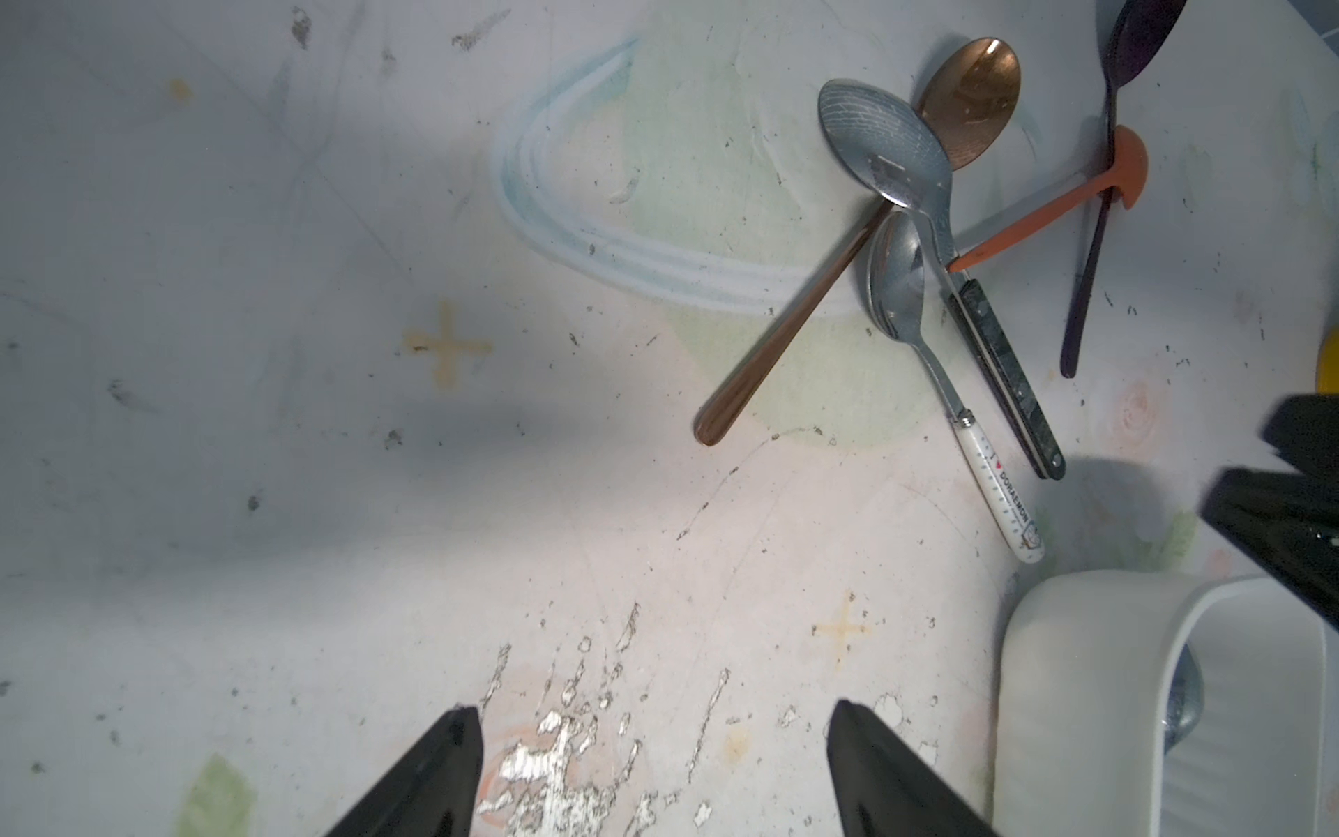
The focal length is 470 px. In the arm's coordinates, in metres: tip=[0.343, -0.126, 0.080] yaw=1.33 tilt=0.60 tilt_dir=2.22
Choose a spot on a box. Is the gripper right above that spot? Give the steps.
Box: pixel (1072, 689)
Where the gripper would land: (579, 592)
Offset right in the picture: about 0.203 m
Offset up in the picture: about -0.053 m
Picture right, in the arm's axes = (cos(yaw), sin(yaw)) = (cos(1.33), sin(1.33)) = (0.238, 0.971)
Picture up, in the arm's axes = (-sin(yaw), cos(yaw)) = (-0.971, 0.238)
Move = offset right * picture right + offset up * picture up = 0.203 * (0.238, 0.971) + (-0.053) * (-0.971, 0.238) = (0.100, 0.184) m
New position = tip + move = (0.343, -0.126) + (0.100, 0.184) = (0.443, 0.058) m
Length of the move = sqrt(0.100^2 + 0.184^2) = 0.209 m
Lined up (within 0.02 m)? 0.209 >= 0.02, so no
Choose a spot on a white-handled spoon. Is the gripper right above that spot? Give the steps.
White-handled spoon: pixel (996, 485)
Where the gripper would land: (579, 592)
Offset right in the picture: about 0.196 m
Offset up in the picture: about 0.025 m
Picture right, in the arm's axes = (cos(yaw), sin(yaw)) = (cos(1.33), sin(1.33)) = (0.238, 0.971)
Picture up, in the arm's axes = (-sin(yaw), cos(yaw)) = (-0.971, 0.238)
Move = offset right * picture right + offset up * picture up = 0.196 * (0.238, 0.971) + 0.025 * (-0.971, 0.238) = (0.022, 0.196) m
New position = tip + move = (0.343, -0.126) + (0.022, 0.196) = (0.365, 0.070) m
Length of the move = sqrt(0.022^2 + 0.196^2) = 0.197 m
Lined up (within 0.02 m)? 0.197 >= 0.02, so no
